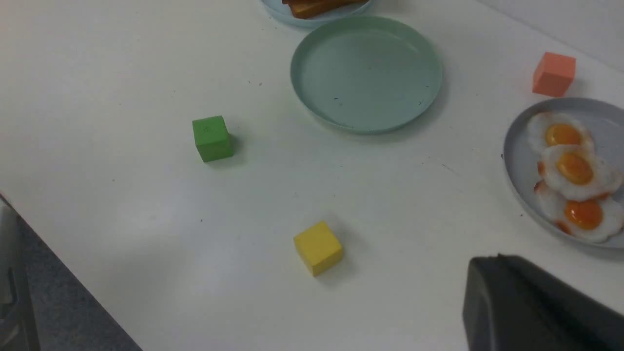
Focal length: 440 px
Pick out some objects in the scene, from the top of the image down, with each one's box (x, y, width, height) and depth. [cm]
light green plate: [291, 17, 152, 117]; 56.7 cm
orange cube: [532, 52, 44, 45]; 51.9 cm
gray plate: [503, 98, 121, 151]; 52.1 cm
fried egg: [527, 112, 68, 42]; 51.2 cm
green cube: [193, 116, 41, 46]; 48.7 cm
fried egg: [538, 145, 85, 56]; 47.2 cm
fried egg: [534, 181, 90, 62]; 45.7 cm
yellow cube: [294, 221, 49, 55]; 42.4 cm

